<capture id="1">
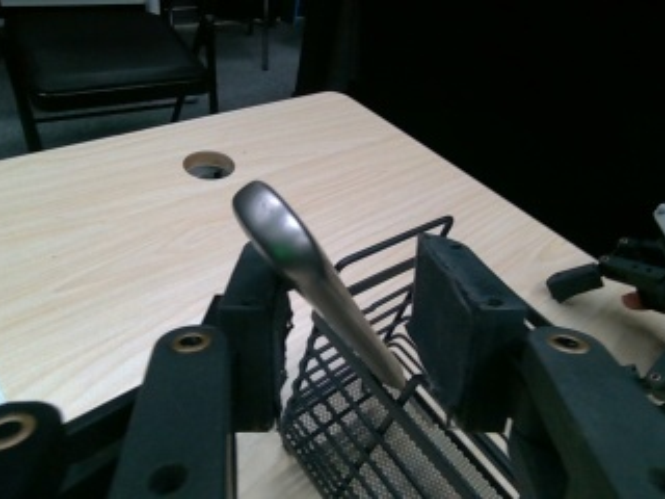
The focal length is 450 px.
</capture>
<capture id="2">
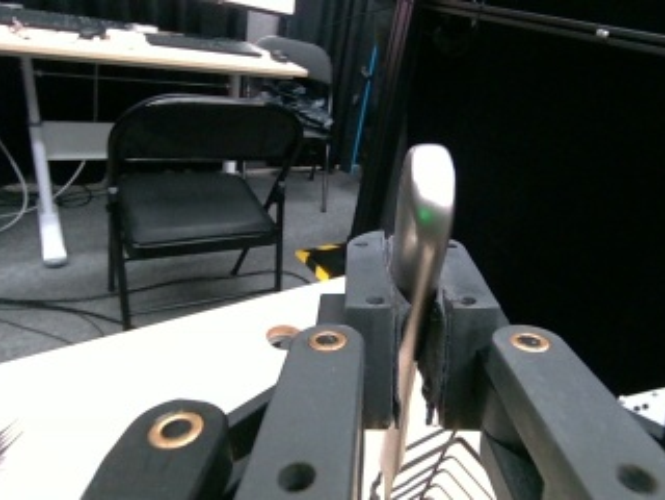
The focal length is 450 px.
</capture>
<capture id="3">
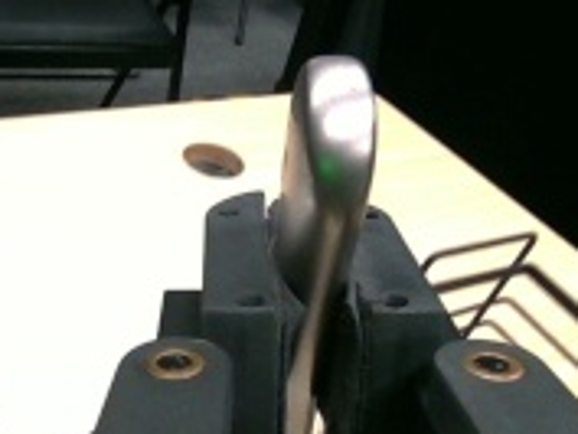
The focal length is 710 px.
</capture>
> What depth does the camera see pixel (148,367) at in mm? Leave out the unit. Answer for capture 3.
70
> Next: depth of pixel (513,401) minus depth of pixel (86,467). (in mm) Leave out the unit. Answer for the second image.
-325
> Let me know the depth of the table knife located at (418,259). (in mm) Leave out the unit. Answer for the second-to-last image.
80
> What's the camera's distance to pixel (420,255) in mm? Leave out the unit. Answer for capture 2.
80
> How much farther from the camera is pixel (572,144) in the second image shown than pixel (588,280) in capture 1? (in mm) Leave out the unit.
728
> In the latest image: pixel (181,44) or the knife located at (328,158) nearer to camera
knife located at (328,158)
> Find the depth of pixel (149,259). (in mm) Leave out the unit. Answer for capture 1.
336
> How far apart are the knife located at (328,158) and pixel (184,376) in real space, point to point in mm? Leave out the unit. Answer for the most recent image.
28
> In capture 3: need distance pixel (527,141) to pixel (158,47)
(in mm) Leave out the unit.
723
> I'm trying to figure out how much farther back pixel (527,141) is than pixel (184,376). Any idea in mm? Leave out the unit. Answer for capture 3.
1333
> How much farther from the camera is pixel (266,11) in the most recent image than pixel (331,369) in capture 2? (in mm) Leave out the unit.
2570
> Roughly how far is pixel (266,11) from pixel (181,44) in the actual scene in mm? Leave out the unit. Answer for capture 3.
1434
